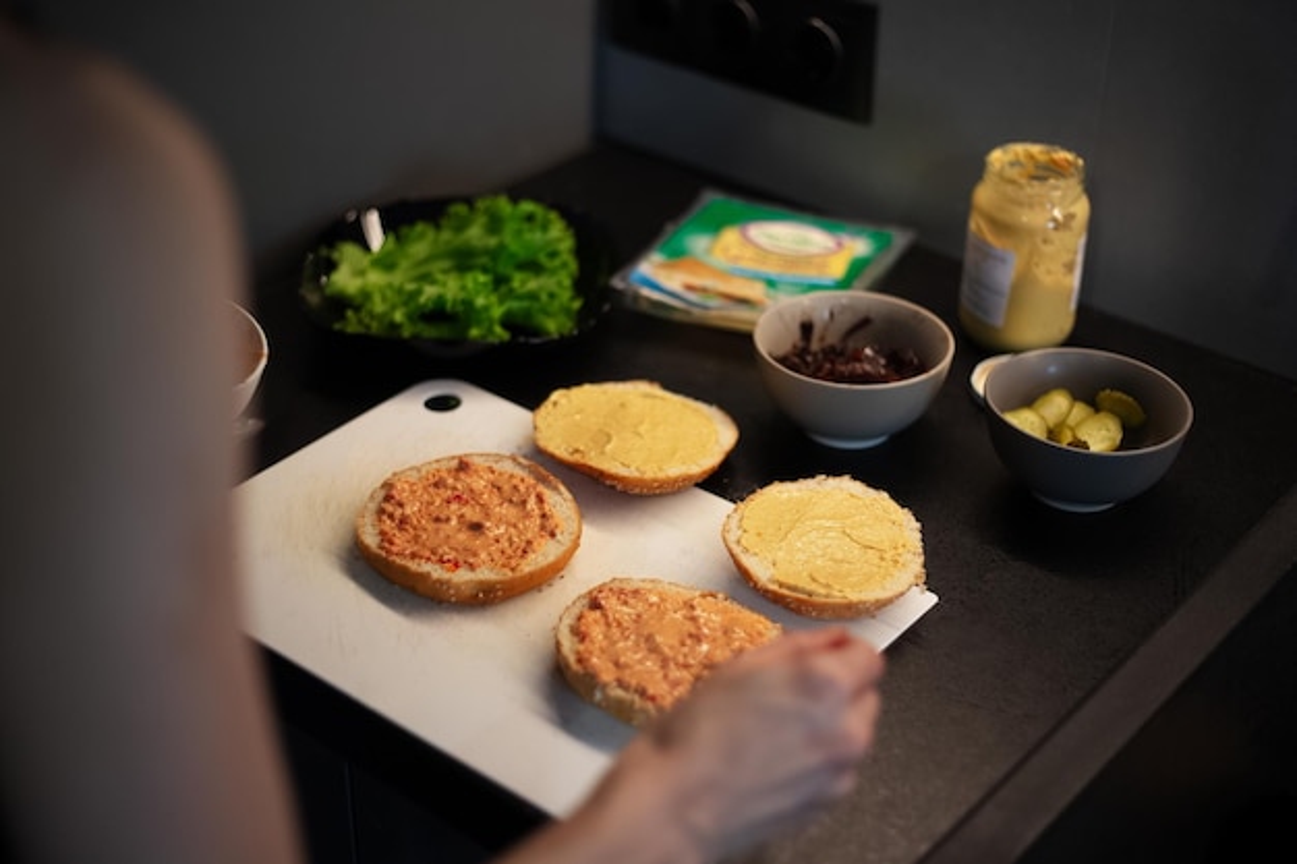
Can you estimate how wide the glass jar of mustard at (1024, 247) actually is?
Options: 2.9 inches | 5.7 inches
2.9 inches
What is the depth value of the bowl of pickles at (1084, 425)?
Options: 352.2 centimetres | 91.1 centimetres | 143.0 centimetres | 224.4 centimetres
143.0 centimetres
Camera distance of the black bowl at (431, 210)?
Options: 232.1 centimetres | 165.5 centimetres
165.5 centimetres
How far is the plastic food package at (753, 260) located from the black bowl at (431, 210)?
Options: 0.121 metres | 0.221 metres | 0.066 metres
0.221 metres
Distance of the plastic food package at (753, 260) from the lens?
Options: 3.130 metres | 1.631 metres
1.631 metres
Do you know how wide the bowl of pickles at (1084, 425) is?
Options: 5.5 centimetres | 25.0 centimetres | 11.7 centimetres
11.7 centimetres
